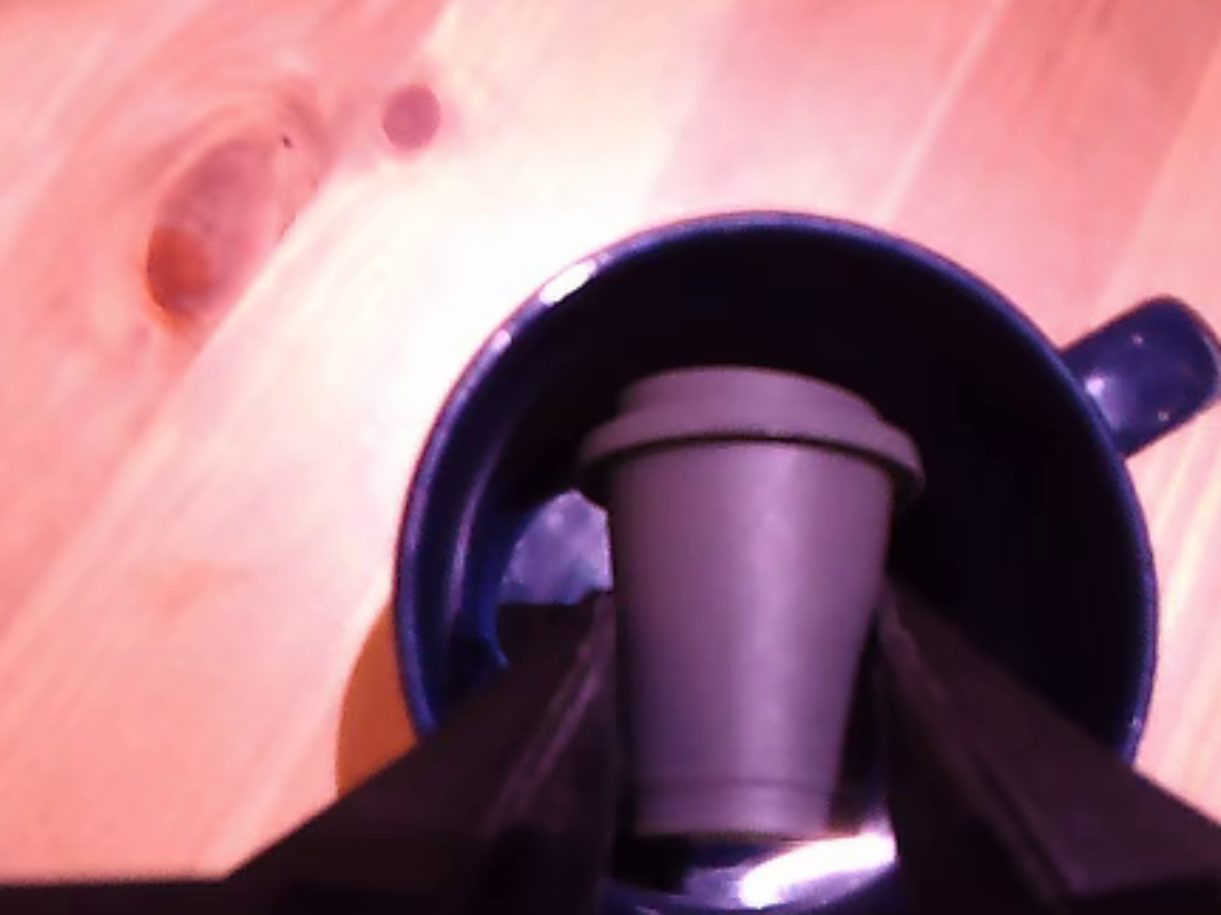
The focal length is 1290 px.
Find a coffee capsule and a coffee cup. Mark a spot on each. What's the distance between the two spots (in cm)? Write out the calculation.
Coffee capsule: at (745, 603), depth ≈ 11.5 cm
Coffee cup: at (458, 507), depth ≈ 14.1 cm
Difference in the image plane ≈ 3.0 cm
Depth difference = 14.1 − 11.5 = 2.6 cm
Distance = √(difference in the image plane² + depth difference²) = √(3.0² + 2.6²) = 4.0 cm
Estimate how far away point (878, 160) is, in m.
0.254
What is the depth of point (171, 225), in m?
0.229
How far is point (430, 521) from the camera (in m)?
0.131
